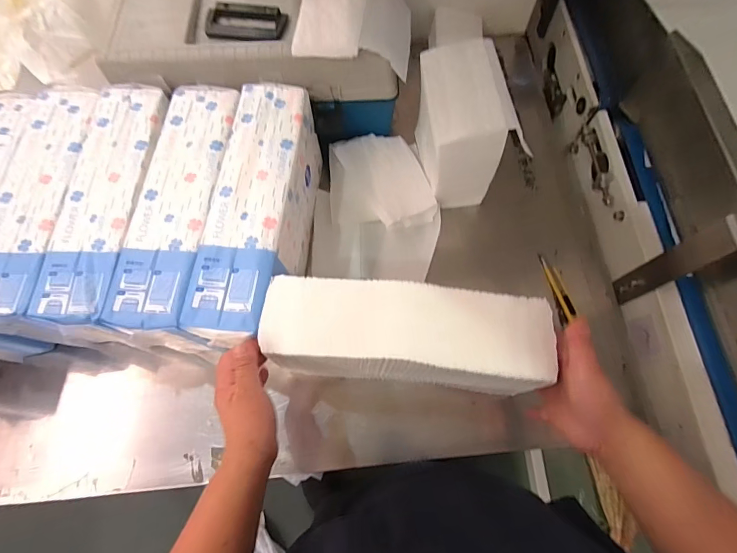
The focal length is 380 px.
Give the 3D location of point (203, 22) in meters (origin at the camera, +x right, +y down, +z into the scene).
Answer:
(-0.229, -0.352, 0.531)

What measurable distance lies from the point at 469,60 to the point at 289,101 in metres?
0.240

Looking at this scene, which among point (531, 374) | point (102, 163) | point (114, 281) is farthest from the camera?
point (102, 163)

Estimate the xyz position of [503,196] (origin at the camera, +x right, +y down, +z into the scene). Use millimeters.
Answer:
(214, -126, 605)

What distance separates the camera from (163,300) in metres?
0.414

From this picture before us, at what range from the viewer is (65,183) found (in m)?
0.468

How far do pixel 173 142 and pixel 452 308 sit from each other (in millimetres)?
398

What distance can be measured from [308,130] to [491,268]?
0.334 m

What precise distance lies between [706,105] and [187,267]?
644mm

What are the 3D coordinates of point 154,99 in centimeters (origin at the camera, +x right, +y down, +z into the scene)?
(-28.6, -23.6, 51.0)

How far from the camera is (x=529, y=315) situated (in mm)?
396

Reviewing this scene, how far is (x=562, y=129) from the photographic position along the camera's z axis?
0.747 metres

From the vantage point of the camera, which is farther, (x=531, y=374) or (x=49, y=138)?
(x=49, y=138)

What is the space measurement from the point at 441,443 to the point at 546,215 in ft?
1.229

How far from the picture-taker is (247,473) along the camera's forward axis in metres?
0.332

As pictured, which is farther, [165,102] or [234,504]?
[165,102]

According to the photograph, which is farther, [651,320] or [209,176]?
[651,320]

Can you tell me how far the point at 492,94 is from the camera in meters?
0.463

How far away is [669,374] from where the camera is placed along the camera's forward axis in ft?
1.729

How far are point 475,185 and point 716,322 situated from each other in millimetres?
363

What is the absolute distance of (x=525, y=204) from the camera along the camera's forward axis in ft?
1.975

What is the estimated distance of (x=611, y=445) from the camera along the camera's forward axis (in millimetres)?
340

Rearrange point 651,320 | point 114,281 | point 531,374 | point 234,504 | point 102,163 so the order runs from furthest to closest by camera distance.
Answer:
point 651,320
point 102,163
point 114,281
point 531,374
point 234,504
